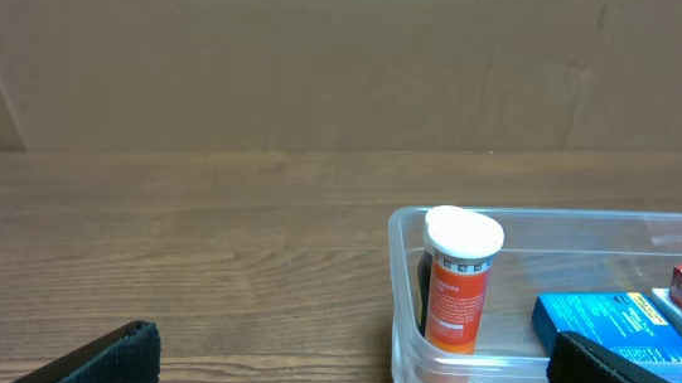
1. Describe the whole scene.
A clear plastic container sits on a brown wood-grain surface, on the right side of the view. Inside it are an orange-red tube with a white cap, a blue box and part of a red item at the right edge. A plain brown backdrop stands behind, and two dark gripper fingers show at the bottom of the view.
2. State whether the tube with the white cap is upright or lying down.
The tube is upright, leaning slightly.
3. Which has more distance from the camera: the bottle at <458, 304> or the blue box at <615, 326>?
The blue box
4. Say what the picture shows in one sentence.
The picture shows a robot gripper's view of a wood-grain surface with a clear plastic bin holding a white-capped orange-red tube, a blue box and a partly visible red item.
